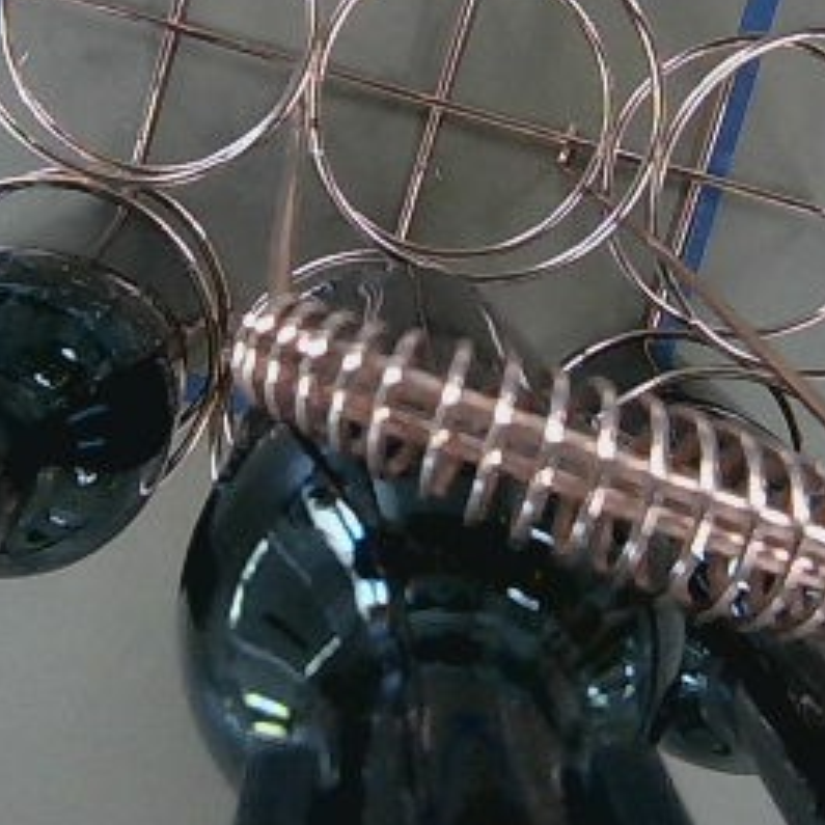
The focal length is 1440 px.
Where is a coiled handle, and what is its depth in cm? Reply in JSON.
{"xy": [670, 499], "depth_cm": 15.2}
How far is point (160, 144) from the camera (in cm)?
45.9
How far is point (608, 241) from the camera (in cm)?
46.2
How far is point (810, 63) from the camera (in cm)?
46.2
